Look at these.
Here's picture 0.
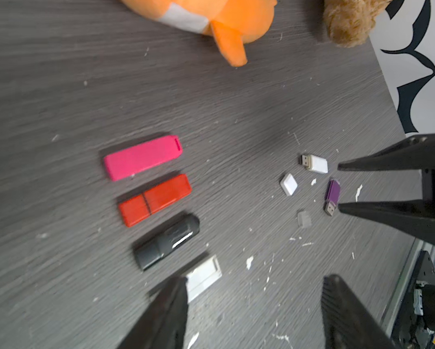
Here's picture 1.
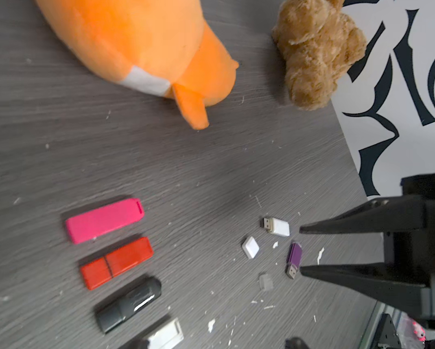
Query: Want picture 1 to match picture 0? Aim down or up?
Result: down
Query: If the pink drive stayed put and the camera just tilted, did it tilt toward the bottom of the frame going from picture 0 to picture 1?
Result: no
